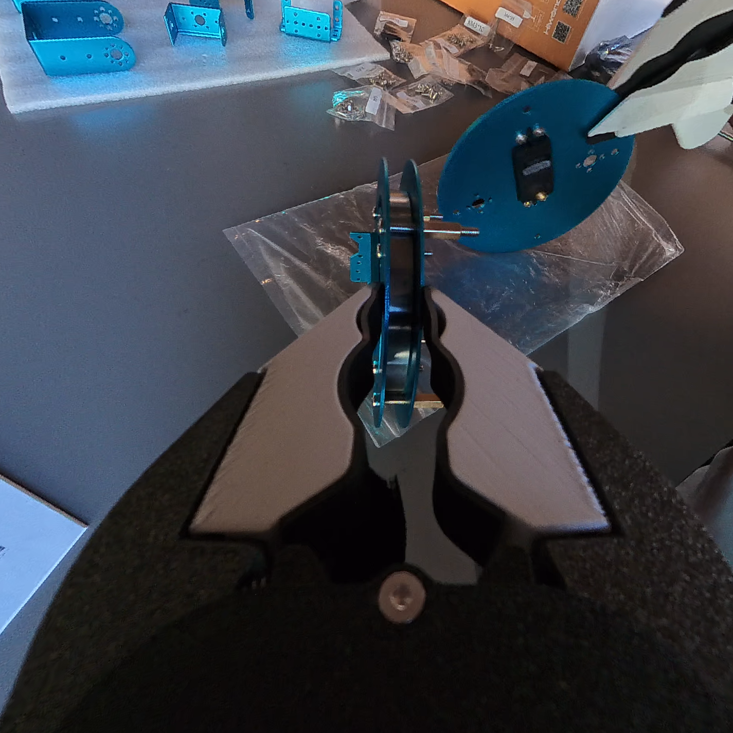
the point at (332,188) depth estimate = 11.9 inches.
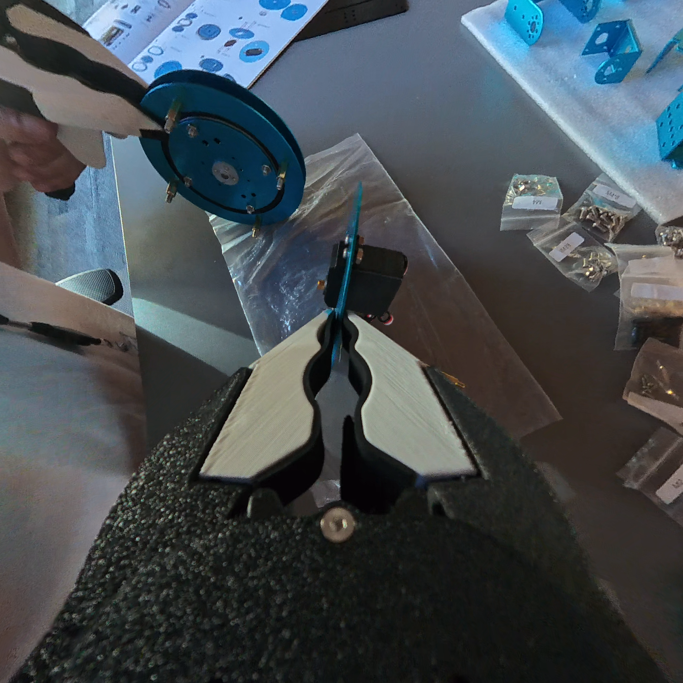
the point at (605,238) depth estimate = 8.7 inches.
